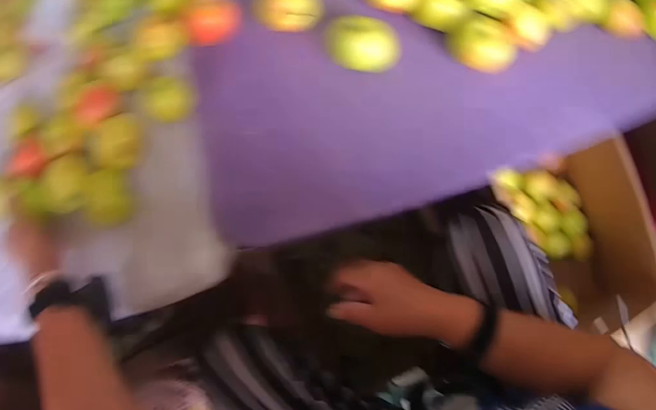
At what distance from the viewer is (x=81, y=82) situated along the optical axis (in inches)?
16.91

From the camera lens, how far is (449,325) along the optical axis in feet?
1.100

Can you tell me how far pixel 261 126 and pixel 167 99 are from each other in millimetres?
127

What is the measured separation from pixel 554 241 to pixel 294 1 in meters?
0.691

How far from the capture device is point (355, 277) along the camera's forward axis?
15.70 inches

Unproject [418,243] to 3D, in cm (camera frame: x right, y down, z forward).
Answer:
(16.6, 7.3, 72.1)

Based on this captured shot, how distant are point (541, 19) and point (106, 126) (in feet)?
1.791

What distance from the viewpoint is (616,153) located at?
22.88 inches

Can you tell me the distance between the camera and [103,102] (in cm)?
43.0

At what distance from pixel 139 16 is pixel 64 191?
258 millimetres

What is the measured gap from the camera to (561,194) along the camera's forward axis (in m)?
0.759

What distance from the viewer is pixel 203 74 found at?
44.1 cm

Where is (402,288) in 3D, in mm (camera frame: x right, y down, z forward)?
(68, 78, 358)

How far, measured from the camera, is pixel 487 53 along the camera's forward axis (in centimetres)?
39.9

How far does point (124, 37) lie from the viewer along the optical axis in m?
0.450

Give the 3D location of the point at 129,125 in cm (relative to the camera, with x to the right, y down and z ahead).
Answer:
(-24.0, -9.1, 43.1)

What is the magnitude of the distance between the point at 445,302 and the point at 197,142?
0.314 meters
